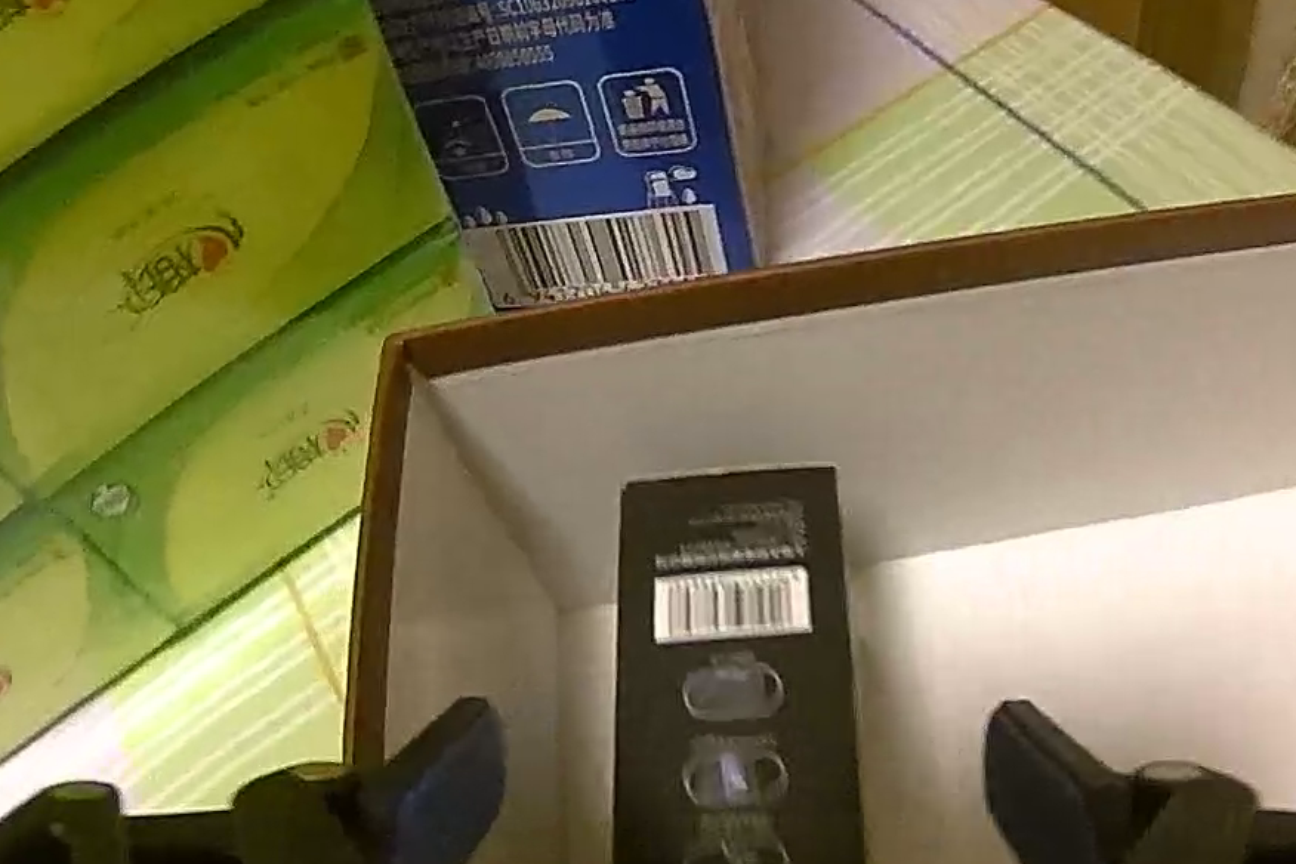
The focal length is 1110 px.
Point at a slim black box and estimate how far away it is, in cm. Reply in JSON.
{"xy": [740, 857], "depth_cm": 17.4}
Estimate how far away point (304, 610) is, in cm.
30.5
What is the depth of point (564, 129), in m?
0.281
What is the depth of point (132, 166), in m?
0.198
